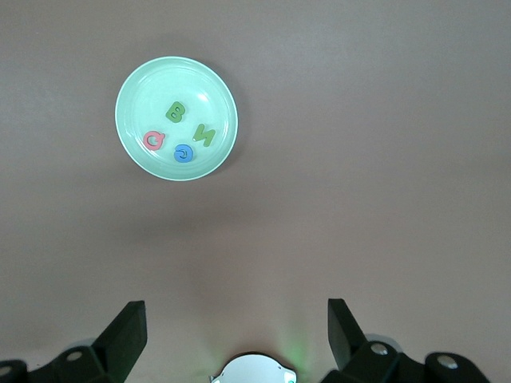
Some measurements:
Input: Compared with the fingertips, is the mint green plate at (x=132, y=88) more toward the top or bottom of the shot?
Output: top
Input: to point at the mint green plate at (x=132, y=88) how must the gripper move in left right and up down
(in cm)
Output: 18.7 to the left and 18.7 up
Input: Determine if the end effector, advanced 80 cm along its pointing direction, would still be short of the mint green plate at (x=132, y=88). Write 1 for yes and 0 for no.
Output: 0
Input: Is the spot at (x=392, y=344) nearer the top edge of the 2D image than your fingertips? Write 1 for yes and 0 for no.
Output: 0
